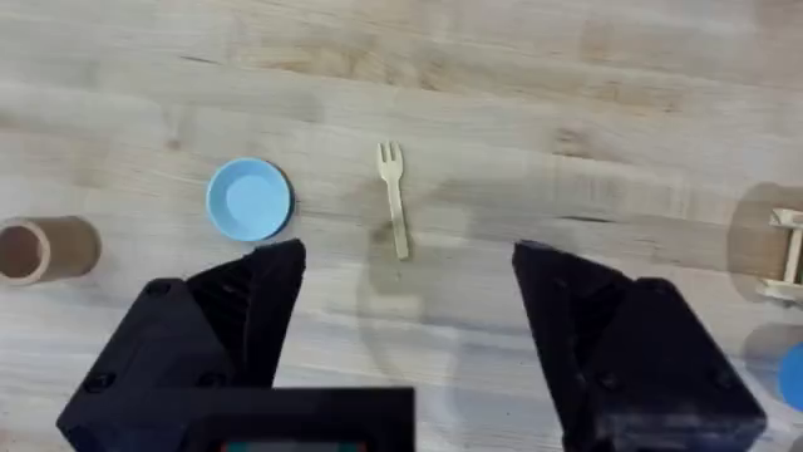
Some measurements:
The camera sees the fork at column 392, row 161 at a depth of 438 mm.
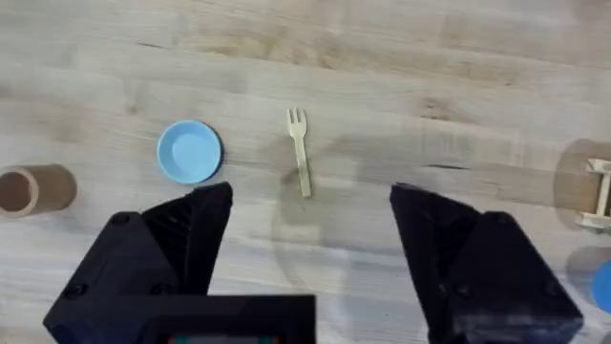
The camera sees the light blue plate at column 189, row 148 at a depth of 437 mm.
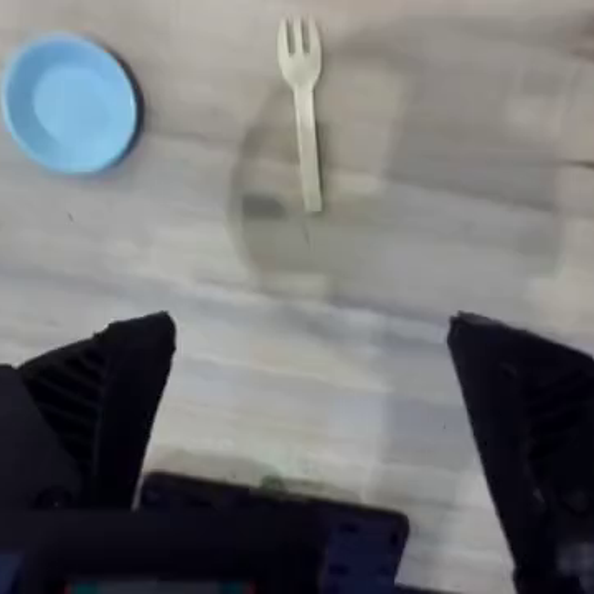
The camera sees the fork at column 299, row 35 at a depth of 344 mm.
